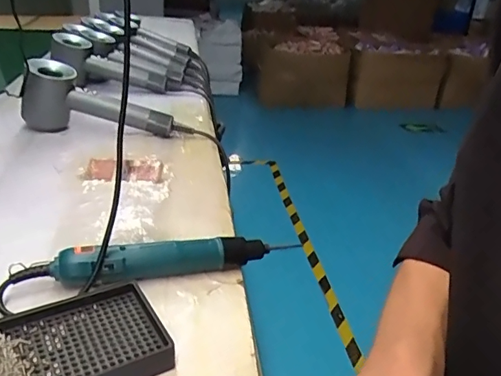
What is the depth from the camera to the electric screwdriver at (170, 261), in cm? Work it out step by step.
Edges: (7, 279), (297, 245)
Physical size across the line of sight ≈ 28.9 cm
Size in pixels = sqrt((297 - 7)^2 + (279 - 245)^2) = 292 px
Focal length ≈ 460 px
Distance from the camera = focal length * physical size / size in pixels = 460 * 28.9 / 292 = 45.5 cm
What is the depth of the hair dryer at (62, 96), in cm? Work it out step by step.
Edges: (21, 111), (173, 117)
Physical size across the line of sight ≈ 25.1 cm
Size in pixels = sqrt((173 - 21)^2 + (117 - 111)^2) = 152 px
Distance from the camera = focal length * physical size / size in pixels = 460 * 25.1 / 152 = 76.0 cm
